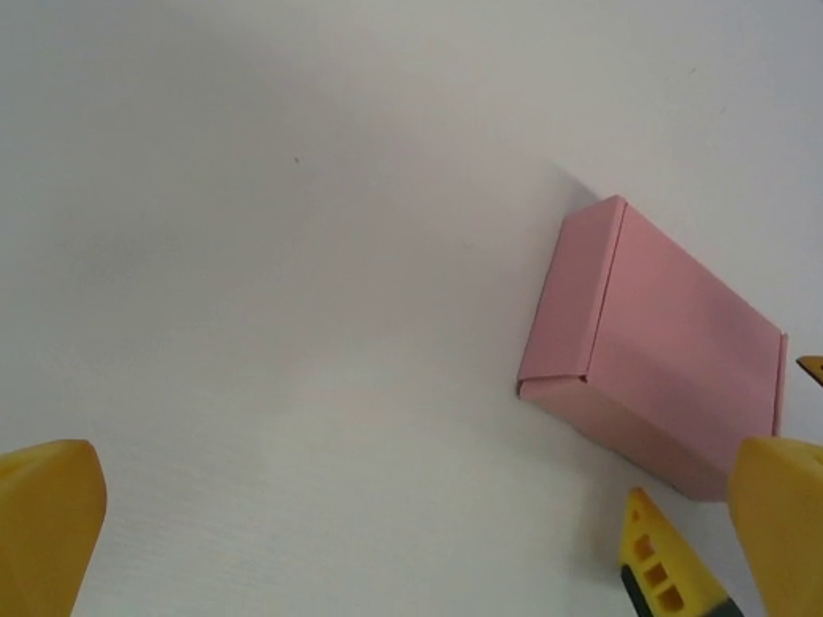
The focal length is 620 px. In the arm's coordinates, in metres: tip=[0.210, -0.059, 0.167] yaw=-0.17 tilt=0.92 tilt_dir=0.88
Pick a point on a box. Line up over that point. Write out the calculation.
Box: at (657, 356)
Spot straight below the gripper: (184, 447)
Gap right in the picture ≈ 0.192 m
Gap up in the picture ≈ 0.038 m
Picture right, in the arm's axes = (cos(yaw), sin(yaw)) = (cos(-0.17), sin(-0.17)) = (0.986, -0.169)
Picture up, in the arm's axes = (-sin(yaw), cos(yaw)) = (0.169, 0.986)
Move = gap right · picture right + gap up · picture up = 0.192 · (0.986, -0.169) + 0.038 · (0.169, 0.986) = (0.196, 0.005) m
Target = tip + move = (0.210, -0.059) + (0.196, 0.005) = (0.406, -0.054) m
Distance to move = √(0.196² + 0.005²) = 0.196 m
Lined up before the move (within 0.02 m)? 0.196 ≥ 0.02, so no
